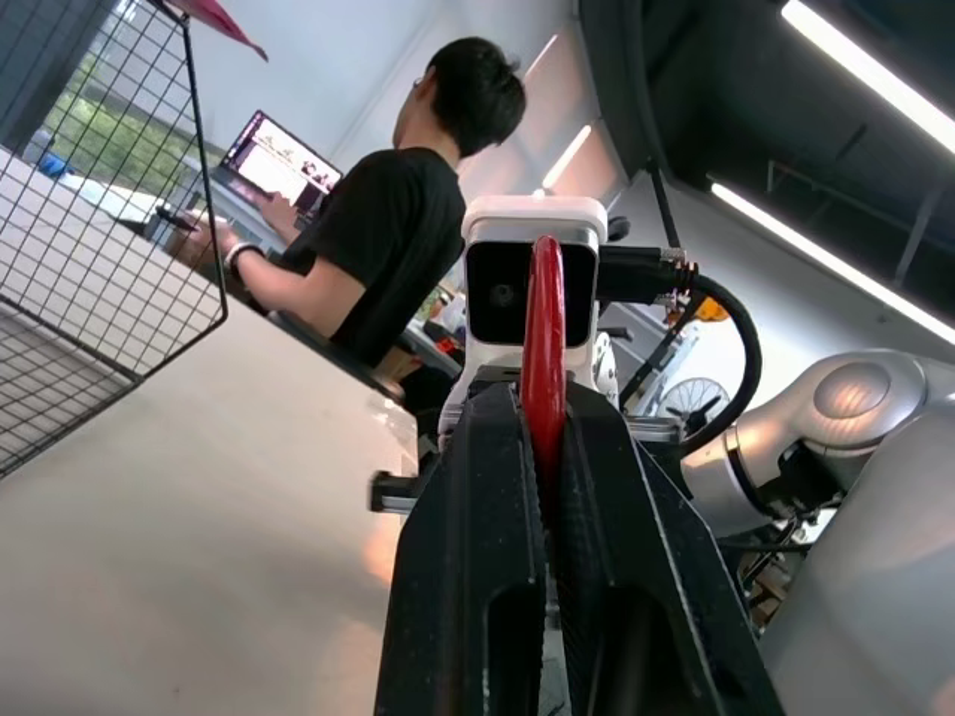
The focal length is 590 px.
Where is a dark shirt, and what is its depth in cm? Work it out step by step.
Position in the image: (385, 227)
Edges: (325, 201), (435, 286)
Size in the image = √((435 − 325)² + (286 − 201)²) = 139 px
True size ≈ 23.7 cm
Distance = focal length × true size ÷ size in the image = 590 × 23.7 ÷ 139 = 100.6 cm
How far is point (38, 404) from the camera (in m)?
0.292
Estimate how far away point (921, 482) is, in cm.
25.5
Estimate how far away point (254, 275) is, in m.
0.925
